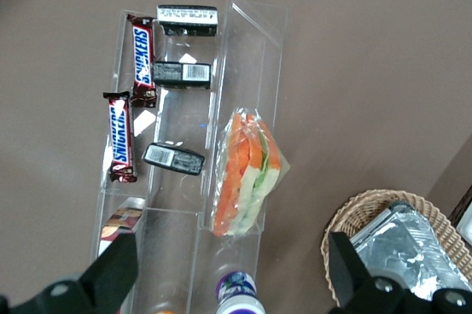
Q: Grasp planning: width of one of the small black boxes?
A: Roughly 0.028 m.
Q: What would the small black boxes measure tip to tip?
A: Roughly 0.072 m.
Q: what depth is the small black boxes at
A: Roughly 0.406 m.
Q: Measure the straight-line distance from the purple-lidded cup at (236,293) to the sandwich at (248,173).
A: Roughly 0.142 m.
